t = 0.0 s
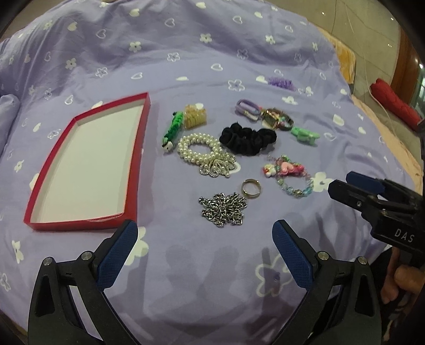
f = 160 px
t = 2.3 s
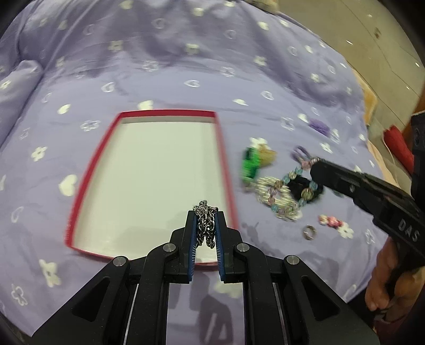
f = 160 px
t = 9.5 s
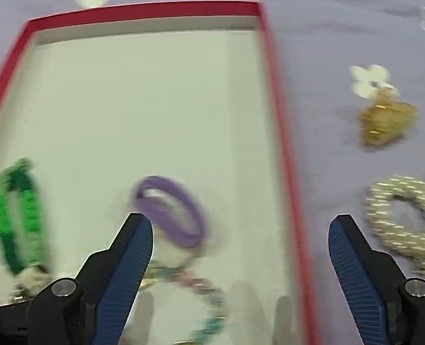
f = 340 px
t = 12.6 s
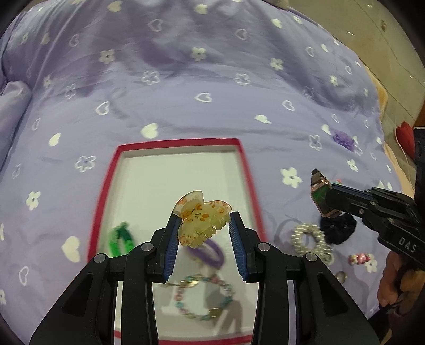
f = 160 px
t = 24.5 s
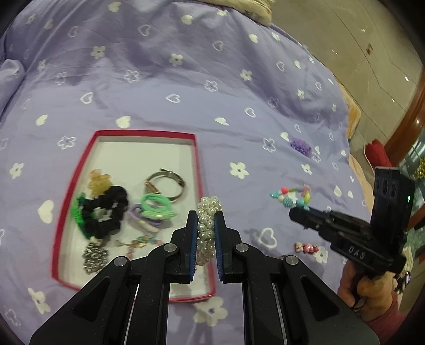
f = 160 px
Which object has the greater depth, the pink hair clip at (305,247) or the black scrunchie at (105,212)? pink hair clip
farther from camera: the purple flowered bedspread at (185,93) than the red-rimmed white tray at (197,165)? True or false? true
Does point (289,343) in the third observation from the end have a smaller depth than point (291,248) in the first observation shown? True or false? false
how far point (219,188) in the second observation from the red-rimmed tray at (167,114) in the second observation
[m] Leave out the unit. 0.199
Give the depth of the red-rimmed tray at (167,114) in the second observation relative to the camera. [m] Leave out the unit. 0.328
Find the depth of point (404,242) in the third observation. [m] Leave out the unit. 0.187
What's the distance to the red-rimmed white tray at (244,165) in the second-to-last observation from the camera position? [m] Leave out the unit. 0.241
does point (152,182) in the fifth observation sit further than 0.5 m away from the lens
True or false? false
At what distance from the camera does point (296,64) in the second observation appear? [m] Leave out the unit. 0.443
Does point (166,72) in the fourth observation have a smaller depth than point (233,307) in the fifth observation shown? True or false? false
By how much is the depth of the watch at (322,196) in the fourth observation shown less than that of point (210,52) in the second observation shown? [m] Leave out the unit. 0.295
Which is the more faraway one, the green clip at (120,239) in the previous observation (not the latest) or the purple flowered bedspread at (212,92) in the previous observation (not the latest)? purple flowered bedspread
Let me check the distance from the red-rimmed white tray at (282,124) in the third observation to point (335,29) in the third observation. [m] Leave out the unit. 0.147
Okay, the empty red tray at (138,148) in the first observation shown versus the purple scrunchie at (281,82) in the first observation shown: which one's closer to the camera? empty red tray
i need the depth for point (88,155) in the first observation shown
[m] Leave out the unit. 0.238
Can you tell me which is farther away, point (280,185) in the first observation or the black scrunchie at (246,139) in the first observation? black scrunchie at (246,139) in the first observation
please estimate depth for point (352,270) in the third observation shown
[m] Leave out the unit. 0.093
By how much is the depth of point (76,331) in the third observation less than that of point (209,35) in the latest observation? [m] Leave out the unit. 0.317
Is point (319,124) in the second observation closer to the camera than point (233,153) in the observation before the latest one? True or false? false
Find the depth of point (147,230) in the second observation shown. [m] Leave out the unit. 0.193
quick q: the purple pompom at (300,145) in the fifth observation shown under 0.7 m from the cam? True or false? true
